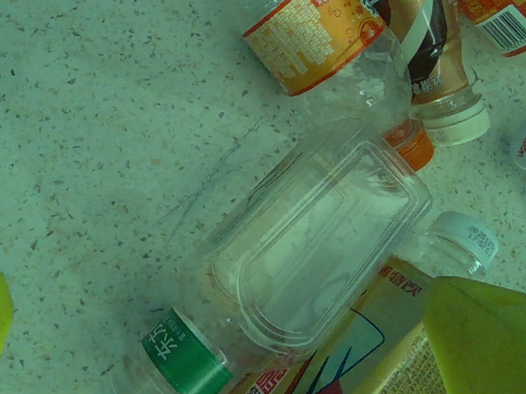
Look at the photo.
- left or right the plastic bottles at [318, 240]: Right.
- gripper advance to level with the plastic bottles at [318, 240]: 68 mm.
